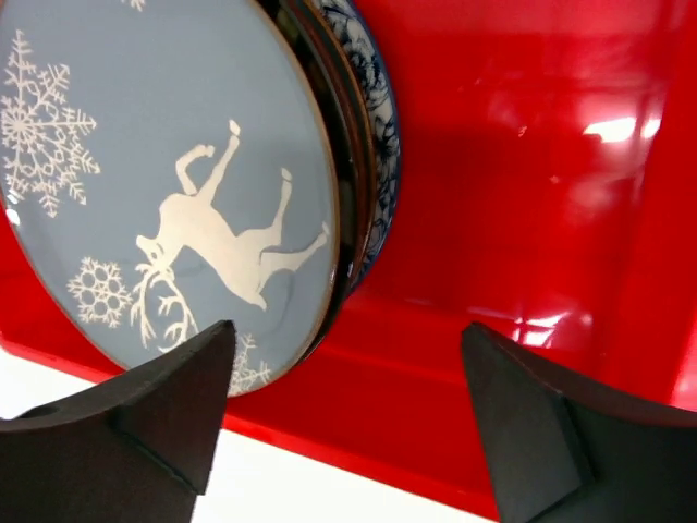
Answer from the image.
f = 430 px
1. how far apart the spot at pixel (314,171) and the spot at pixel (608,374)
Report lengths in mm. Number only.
178
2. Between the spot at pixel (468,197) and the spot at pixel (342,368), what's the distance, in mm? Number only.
133
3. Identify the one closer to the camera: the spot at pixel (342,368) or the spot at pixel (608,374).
spot at pixel (608,374)
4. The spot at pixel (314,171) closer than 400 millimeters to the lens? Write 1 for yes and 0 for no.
1
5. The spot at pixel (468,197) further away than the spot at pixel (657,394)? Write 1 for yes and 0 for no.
1
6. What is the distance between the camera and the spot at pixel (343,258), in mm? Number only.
178
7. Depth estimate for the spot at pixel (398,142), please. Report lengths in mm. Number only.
195
